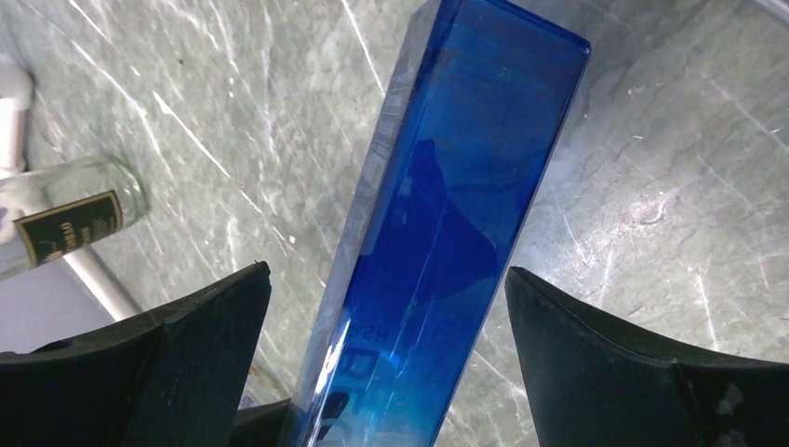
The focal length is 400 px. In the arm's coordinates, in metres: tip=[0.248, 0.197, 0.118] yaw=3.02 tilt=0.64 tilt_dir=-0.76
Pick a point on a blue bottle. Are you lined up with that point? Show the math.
Blue bottle: pixel (488, 69)
Going straight down, the gripper lands at: (386, 272)
Gap right in the image ≈ 0.018 m
Gap up in the image ≈ 0.068 m
Image right, in the arm's axes = (cos(yaw), sin(yaw)) = (cos(3.02), sin(3.02)) = (-0.993, 0.121)
Image up, in the arm's axes = (-sin(yaw), cos(yaw)) = (-0.121, -0.993)
Move = gap right · image right + gap up · image up = 0.018 · (-0.993, 0.121) + 0.068 · (-0.121, -0.993) = (-0.026, -0.065) m
Target = tip + move = (0.248, 0.197) + (-0.026, -0.065) = (0.222, 0.132) m
Length of the move = √((-0.026)² + (-0.065)²) = 0.070 m
Lined up (within 0.02 m)? 0.070 ≥ 0.02, so no
